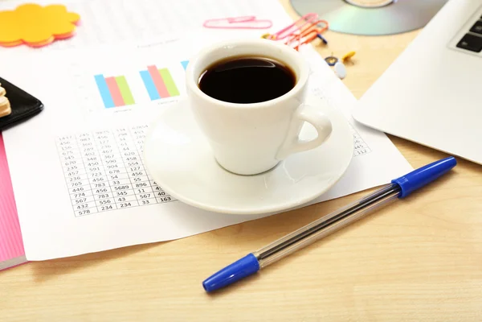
[INFO] the transparent pen barrel width across: 8 millimetres
[INFO] the blue pen cap at (424, 175) width (real): 8 millimetres
[INFO] the white coffee cup real width: 67 millimetres
[INFO] the paper clip at (238, 22) width (real): 7 millimetres
[INFO] the paper clip at (238, 22) longest visible dimension: 46 millimetres
[INFO] proximity winner the paper clip at (238, 22) vs the transparent pen barrel: The transparent pen barrel
[INFO] the white saucer major axis length: 99 millimetres
